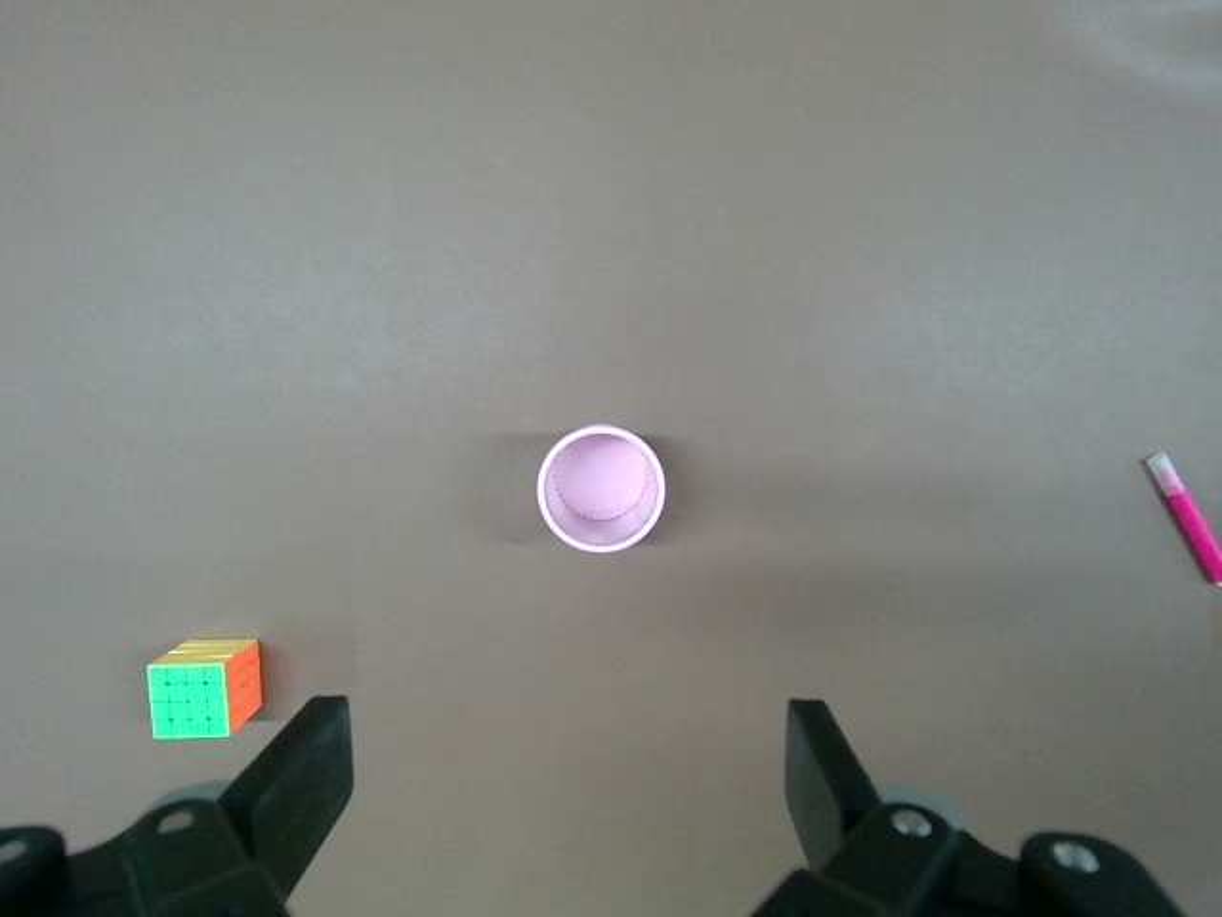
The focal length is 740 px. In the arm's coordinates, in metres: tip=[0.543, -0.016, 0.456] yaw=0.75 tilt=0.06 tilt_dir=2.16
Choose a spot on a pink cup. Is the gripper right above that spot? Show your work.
Pink cup: pixel (602, 490)
Where the gripper would land: (598, 534)
Offset right in the image: about 0.003 m
Offset up in the image: about 0.029 m
Image right, in the arm's axes = (cos(yaw), sin(yaw)) = (cos(0.75), sin(0.75)) = (0.732, 0.682)
Image up, in the arm's axes = (-sin(yaw), cos(yaw)) = (-0.682, 0.732)
Move = offset right * image right + offset up * image up = 0.003 * (0.732, 0.682) + 0.029 * (-0.682, 0.732) = (-0.018, 0.023) m
New position = tip + move = (0.543, -0.016) + (-0.018, 0.023) = (0.525, 0.007) m
Distance to move = sqrt((-0.018)^2 + 0.023^2) = 0.029 m
Lined up (within 0.02 m)? 0.029 >= 0.02, so no
